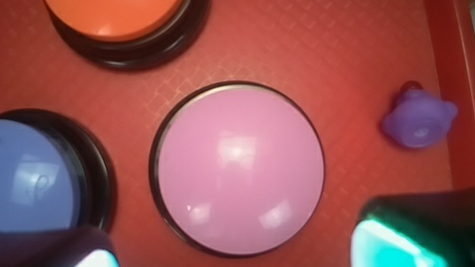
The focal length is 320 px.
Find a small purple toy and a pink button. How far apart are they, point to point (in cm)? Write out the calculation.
Small purple toy: at (420, 121), depth ≈ 15.3 cm
Pink button: at (237, 161), depth ≈ 13.5 cm
Difference in the image plane ≈ 9.2 cm
Depth difference = 15.3 - 13.5 = 1.8 cm
Total distance = sqrt(difference in the image plane^2 + depth difference^2) = sqrt(9.2^2 + 1.8^2) = 9.4 cm
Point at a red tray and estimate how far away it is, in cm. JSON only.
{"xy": [339, 4], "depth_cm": 18.1}
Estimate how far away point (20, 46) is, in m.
0.166
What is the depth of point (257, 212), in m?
0.133
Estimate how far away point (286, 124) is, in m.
0.139
